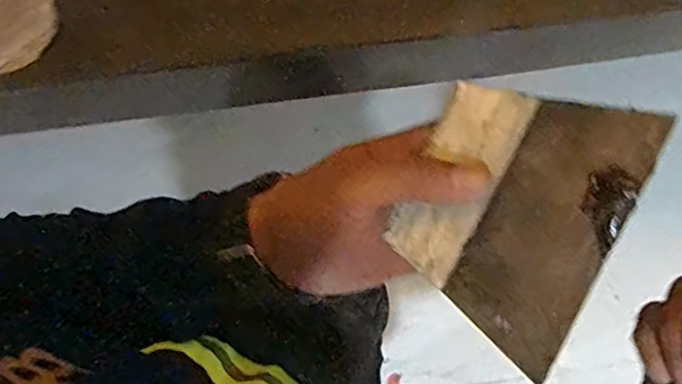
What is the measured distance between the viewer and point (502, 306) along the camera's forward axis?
0.795ft

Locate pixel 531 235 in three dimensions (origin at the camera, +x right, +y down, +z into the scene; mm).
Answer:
(78, 18, 245)

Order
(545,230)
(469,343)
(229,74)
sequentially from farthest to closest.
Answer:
(469,343)
(229,74)
(545,230)

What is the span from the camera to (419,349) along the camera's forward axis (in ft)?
4.766

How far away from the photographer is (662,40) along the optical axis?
3.054ft

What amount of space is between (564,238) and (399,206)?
80mm

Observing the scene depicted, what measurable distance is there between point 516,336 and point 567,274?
0.103 ft

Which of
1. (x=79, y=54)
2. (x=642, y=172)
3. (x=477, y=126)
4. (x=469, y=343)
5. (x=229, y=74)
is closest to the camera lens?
(x=642, y=172)

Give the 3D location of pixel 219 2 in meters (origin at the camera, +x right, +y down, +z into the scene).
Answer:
(-0.166, -0.260, 0.834)

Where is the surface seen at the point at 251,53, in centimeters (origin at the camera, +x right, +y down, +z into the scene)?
(-13.4, -20.9, 91.5)

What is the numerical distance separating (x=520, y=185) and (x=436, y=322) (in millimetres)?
1253

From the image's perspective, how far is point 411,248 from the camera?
0.913 ft

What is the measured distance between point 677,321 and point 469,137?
0.128 m

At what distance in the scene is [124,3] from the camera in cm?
78.4

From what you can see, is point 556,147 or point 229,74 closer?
point 556,147

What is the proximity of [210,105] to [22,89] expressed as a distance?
261 mm

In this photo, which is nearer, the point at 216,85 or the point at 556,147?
the point at 556,147

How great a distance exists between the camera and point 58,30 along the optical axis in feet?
2.501

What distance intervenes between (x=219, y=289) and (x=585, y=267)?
0.885 feet

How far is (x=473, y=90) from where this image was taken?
274 millimetres

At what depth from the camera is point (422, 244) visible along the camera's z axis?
0.904 ft

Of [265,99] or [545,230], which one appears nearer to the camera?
[545,230]

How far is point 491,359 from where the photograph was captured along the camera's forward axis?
4.691 feet
